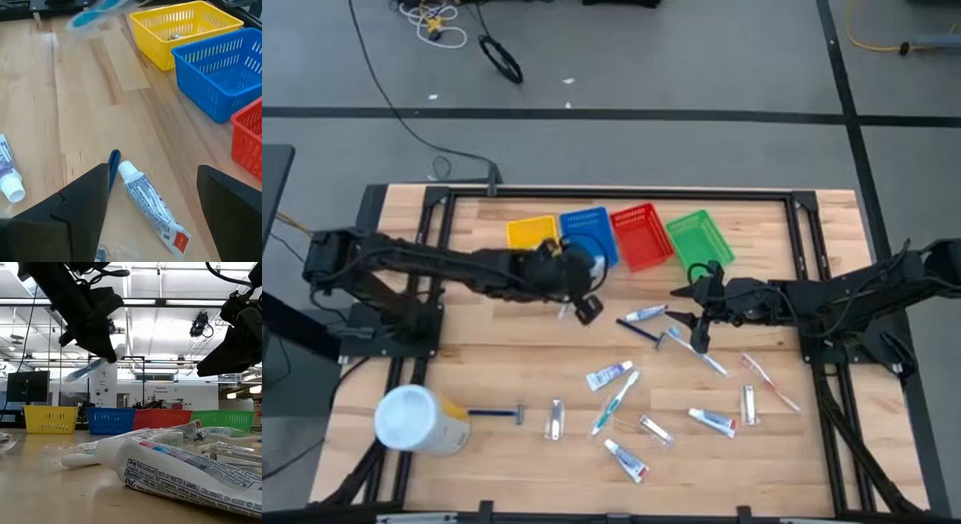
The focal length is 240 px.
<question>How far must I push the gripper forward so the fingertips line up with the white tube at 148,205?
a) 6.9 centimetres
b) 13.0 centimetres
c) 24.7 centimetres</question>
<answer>a)</answer>
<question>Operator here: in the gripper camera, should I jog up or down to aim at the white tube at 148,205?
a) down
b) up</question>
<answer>a)</answer>
